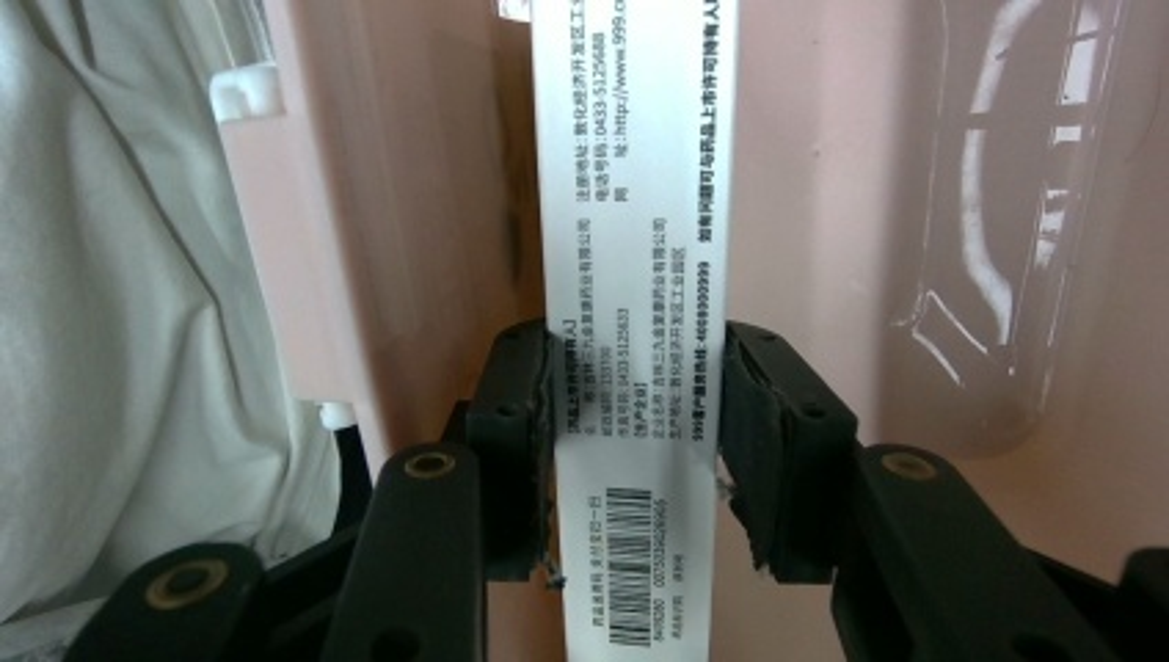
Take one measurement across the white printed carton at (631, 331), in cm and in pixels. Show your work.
True span ≈ 2.3 cm
Opposite edges: (550, 331), (723, 331)
Apparent span = 723 − 550 = 173 px
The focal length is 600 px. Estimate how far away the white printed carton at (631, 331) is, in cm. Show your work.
Distance = focal length × true span ÷ apparent span = 600 × 2.3 ÷ 173 = 8.0 cm
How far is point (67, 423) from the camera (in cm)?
19.4
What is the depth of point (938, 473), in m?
0.067
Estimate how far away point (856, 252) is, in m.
0.178
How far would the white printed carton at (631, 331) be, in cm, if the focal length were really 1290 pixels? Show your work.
Distance = focal length × true span ÷ apparent span = 1290 × 2.3 ÷ 173 = 17.2 cm
